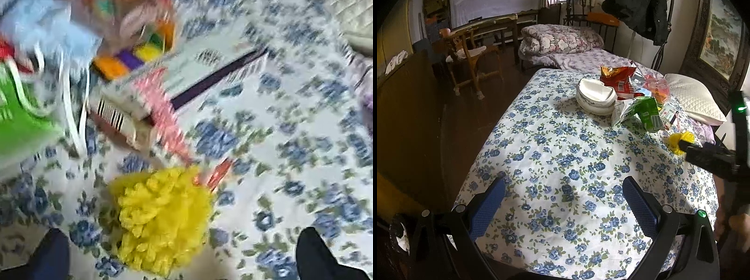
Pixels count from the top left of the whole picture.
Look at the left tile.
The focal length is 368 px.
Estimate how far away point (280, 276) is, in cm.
16.1
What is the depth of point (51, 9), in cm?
18.6
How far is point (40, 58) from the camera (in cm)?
18.7
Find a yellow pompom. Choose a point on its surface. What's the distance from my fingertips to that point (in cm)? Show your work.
Where the fingertips would meet: at (186, 240), depth ≈ 12.9 cm
Yellow pompom: at (161, 218), depth ≈ 13.2 cm
Ahead = object depth - fingertip depth = 13.2 - 12.9 = 0.3 cm
Right of the fingertips ≈ -0.9 cm
Down from the fingertips ≈ -0.8 cm
Distance = √(ahead² + right² + down²) = √(0.3² + (-0.9)² + (-0.8)²) = 1.2 cm
